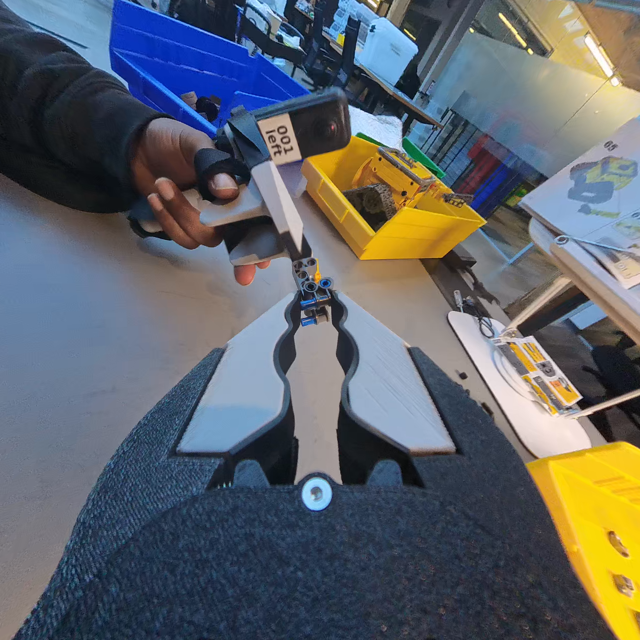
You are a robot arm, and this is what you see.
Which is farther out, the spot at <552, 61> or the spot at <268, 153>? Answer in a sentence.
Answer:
Between the spot at <552, 61> and the spot at <268, 153>, the object deeper in the scene is the spot at <552, 61>.
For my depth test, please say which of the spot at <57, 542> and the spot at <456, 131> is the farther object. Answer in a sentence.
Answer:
Between the spot at <57, 542> and the spot at <456, 131>, the object deeper in the scene is the spot at <456, 131>.
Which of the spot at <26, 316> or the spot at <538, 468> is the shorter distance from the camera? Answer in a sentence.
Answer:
Weighing the spot at <26, 316> against the spot at <538, 468> for camera distance, the nearer is the spot at <26, 316>.
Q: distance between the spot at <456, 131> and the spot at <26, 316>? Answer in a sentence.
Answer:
The straight-line distance between the spot at <456, 131> and the spot at <26, 316> is 6.196 m.
